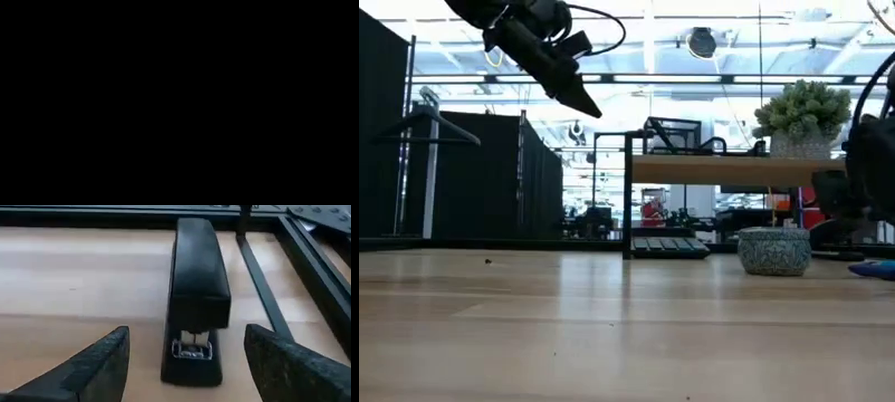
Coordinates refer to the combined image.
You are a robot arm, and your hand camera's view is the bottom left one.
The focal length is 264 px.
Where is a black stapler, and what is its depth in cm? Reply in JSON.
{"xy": [195, 300], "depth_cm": 14.0}
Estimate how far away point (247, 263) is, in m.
0.260
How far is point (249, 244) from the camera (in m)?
0.287
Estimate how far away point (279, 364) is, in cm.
8.0
